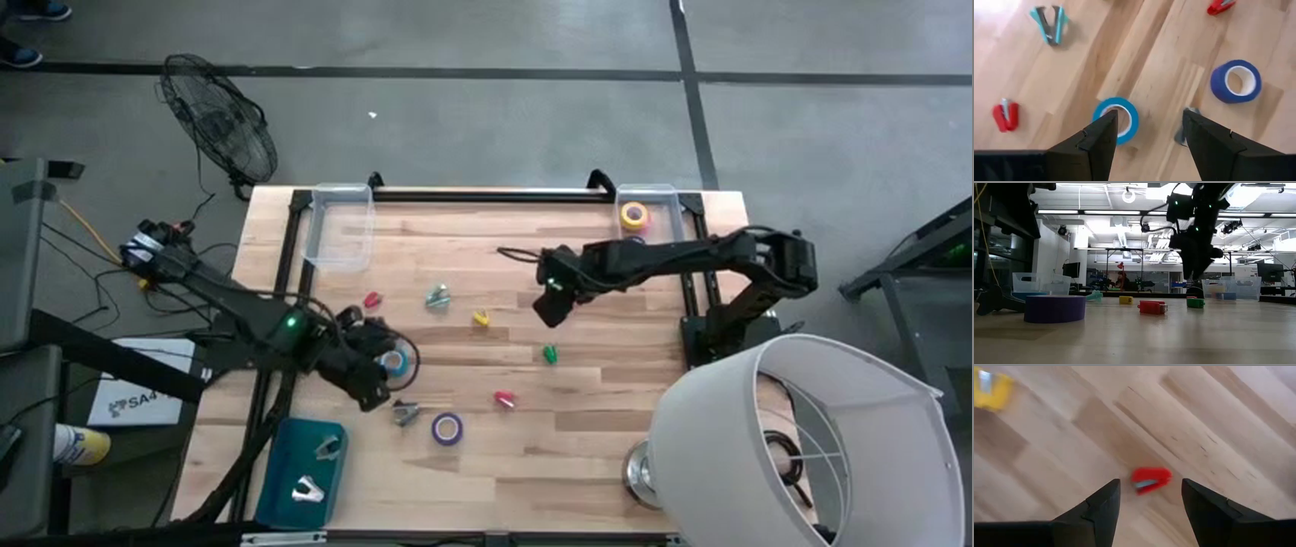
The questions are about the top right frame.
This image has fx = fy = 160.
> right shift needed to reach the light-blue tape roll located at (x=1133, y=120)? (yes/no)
no
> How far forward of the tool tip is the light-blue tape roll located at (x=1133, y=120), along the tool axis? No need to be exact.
roughly 9 cm
